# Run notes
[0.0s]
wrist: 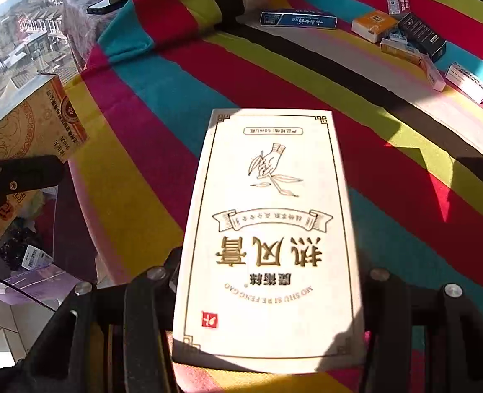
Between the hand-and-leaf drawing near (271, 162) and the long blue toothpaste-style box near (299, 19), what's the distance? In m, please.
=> 0.365
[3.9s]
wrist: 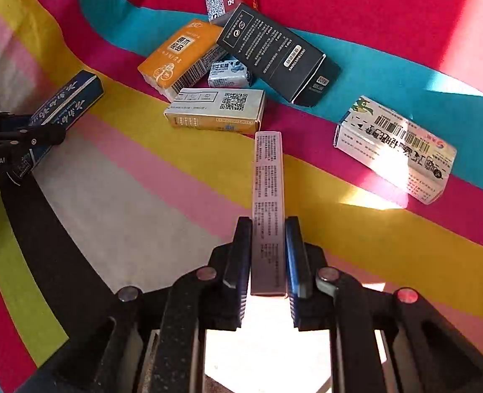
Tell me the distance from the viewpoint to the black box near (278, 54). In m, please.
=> 0.146
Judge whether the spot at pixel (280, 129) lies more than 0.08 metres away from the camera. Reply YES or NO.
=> YES
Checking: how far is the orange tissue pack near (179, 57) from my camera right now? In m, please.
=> 0.184
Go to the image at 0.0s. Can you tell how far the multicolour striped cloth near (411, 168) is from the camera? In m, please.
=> 0.180
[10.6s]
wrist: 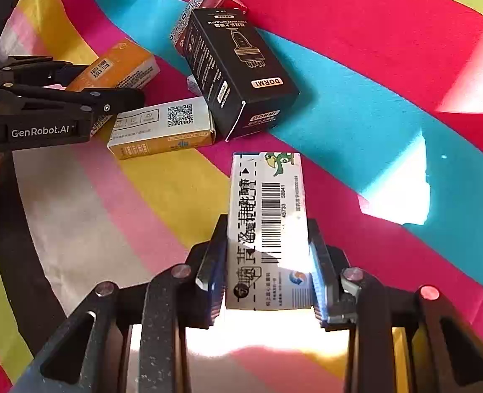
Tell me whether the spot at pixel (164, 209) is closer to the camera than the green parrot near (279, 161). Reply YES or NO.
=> NO
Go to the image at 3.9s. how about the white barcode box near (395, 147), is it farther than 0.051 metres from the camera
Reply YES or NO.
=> YES
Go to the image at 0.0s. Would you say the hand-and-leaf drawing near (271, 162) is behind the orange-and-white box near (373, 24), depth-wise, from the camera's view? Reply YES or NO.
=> NO
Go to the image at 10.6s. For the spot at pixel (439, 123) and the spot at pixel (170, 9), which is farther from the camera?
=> spot at pixel (170, 9)
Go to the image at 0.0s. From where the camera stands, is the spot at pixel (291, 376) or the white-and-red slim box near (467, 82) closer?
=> spot at pixel (291, 376)
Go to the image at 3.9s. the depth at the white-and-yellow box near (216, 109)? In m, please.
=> 0.167
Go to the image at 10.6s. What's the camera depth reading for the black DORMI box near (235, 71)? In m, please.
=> 0.141
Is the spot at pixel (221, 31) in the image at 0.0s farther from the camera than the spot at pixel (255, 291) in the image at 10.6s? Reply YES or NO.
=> YES
